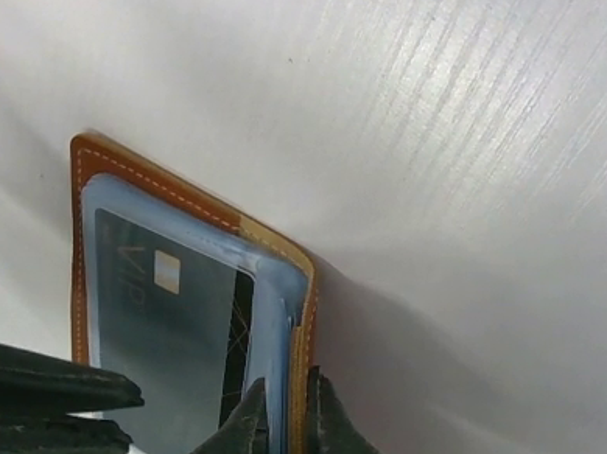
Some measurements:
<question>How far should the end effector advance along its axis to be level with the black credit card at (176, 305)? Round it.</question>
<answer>3 centimeters.</answer>
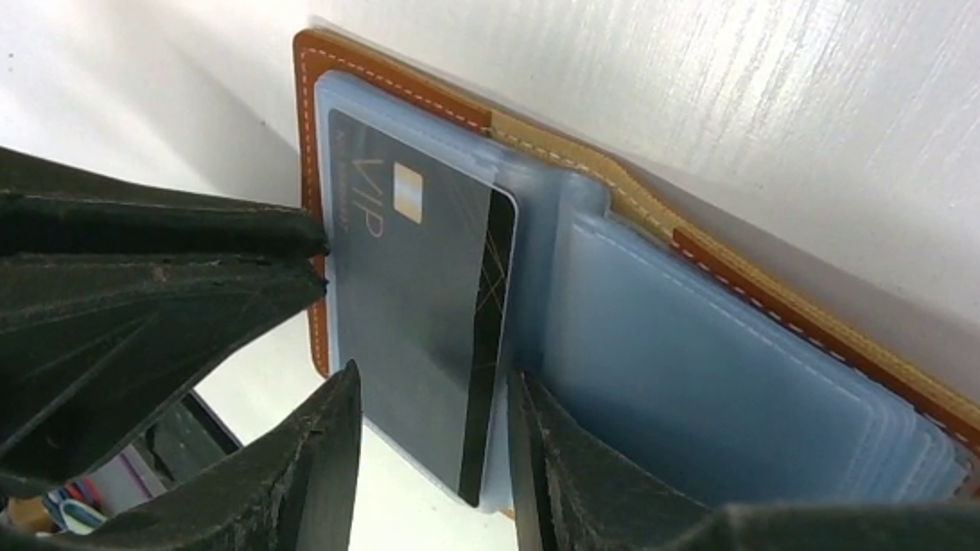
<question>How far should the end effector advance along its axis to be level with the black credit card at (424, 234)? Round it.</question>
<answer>2 centimeters.</answer>
